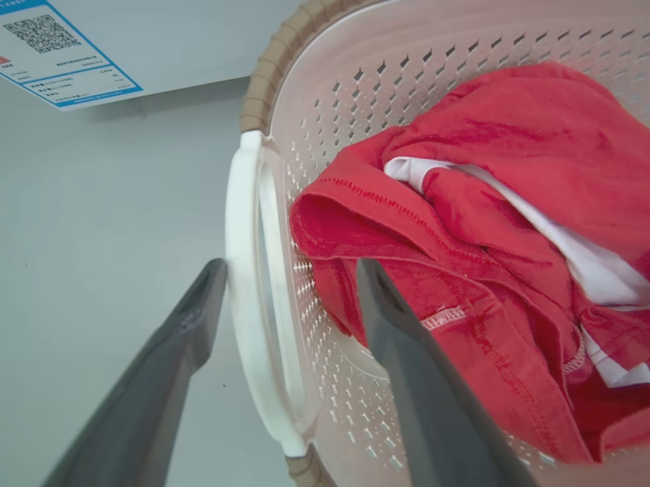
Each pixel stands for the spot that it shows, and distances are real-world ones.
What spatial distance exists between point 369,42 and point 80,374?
306 millimetres

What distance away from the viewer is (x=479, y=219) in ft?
0.539

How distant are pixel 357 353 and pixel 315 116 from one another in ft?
0.453

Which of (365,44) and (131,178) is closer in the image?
(365,44)

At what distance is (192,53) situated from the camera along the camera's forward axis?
0.681 feet

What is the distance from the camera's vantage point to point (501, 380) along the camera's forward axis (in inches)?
6.06

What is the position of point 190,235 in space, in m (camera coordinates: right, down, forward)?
(-0.111, -0.007, 0.264)

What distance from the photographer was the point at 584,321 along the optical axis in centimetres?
17.6

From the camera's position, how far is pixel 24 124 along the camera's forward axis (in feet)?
0.853

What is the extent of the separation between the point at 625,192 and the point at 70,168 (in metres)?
0.377

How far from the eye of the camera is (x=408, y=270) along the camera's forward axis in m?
0.161

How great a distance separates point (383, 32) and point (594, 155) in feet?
0.417

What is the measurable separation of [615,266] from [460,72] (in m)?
0.126

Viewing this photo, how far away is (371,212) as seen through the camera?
0.500 feet

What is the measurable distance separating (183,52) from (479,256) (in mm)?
211

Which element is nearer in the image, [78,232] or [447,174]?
[447,174]

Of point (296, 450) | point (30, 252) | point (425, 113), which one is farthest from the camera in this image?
point (30, 252)

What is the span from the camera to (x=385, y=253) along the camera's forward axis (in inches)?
6.16

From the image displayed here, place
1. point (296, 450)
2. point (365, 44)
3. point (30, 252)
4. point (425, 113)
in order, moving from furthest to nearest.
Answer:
point (30, 252), point (425, 113), point (365, 44), point (296, 450)

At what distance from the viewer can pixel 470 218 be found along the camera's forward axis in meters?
0.164

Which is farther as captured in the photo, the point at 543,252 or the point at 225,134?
the point at 225,134

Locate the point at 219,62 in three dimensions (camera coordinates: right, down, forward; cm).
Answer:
(-7.1, -12.3, 22.1)

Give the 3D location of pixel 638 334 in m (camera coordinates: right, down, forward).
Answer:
(0.156, 0.045, 0.172)
